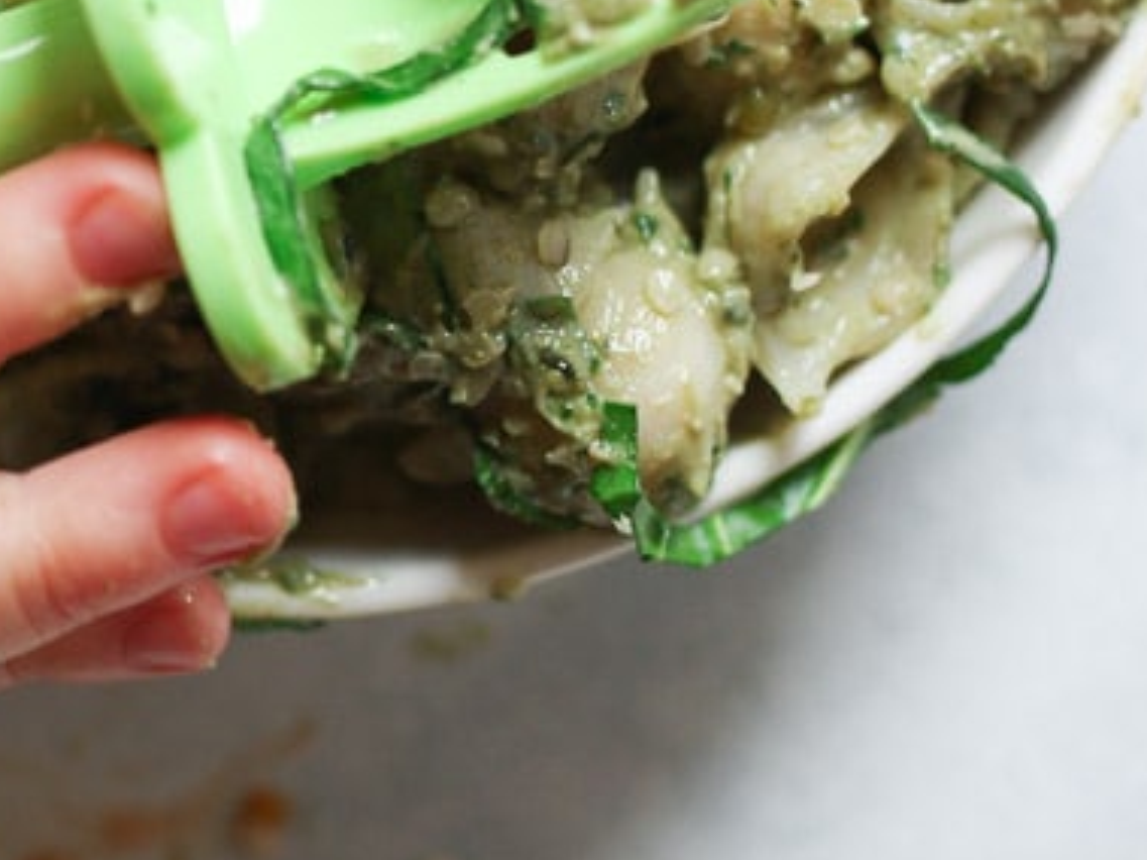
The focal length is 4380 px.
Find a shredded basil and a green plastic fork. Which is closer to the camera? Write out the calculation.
Shredded basil: pixel (845, 449), depth ≈ 29.1 cm
Green plastic fork: pixel (246, 37), depth ≈ 25.7 cm
Depths: 25.7 < 29.1
Closer: green plastic fork
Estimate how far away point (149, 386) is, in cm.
28.1
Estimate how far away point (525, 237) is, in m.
0.270
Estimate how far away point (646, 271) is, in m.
0.272
